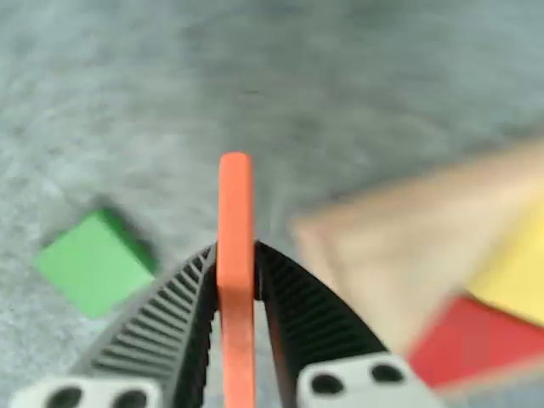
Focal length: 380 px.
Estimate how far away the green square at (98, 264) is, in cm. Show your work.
Physical span ≈ 3.7 cm
Opposite edges: (62, 293), (131, 238)
Span in the image = sqrt((131 - 62)^2 + (293 - 238)^2) = 88 px
Distance from the camera = focal length * physical span / span in the image = 380 * 3.7 / 88 = 16.0 cm
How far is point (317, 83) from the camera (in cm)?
13.6
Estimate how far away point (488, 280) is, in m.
0.165
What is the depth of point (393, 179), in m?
0.151
